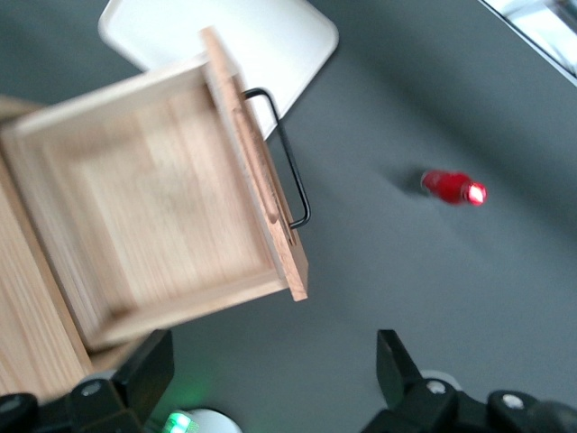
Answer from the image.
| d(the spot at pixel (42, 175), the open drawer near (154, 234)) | 16.2 centimeters. |
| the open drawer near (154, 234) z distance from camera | 48.3 centimeters. |
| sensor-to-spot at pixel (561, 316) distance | 66.8 centimeters. |
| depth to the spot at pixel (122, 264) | 49.0 centimeters. |
